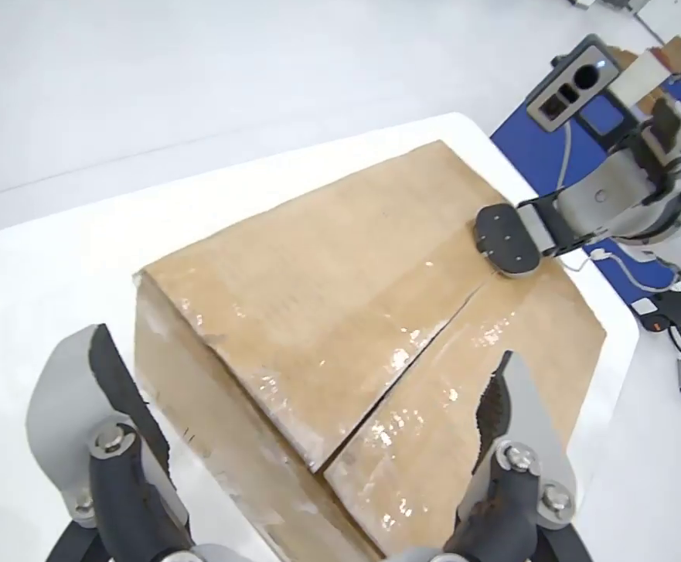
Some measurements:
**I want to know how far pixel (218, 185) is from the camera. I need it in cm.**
The camera is 43 cm from pixel (218, 185).

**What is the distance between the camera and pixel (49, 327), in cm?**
That's 27 cm.

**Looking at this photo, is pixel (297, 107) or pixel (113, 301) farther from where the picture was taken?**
It's pixel (297, 107).

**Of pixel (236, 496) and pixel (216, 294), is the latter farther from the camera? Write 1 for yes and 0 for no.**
0

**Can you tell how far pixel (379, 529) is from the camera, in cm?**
It's roughly 15 cm from the lens.

